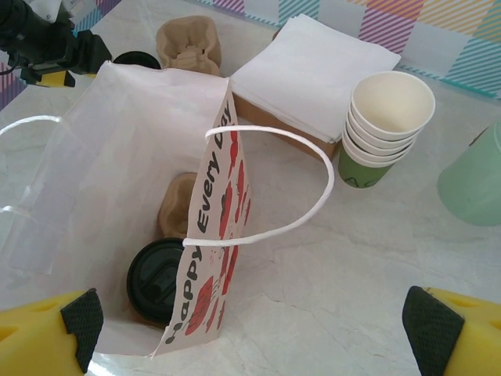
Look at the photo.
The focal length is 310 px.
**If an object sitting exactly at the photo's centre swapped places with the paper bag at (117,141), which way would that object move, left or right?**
Left

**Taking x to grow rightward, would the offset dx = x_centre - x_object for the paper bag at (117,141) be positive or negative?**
Positive

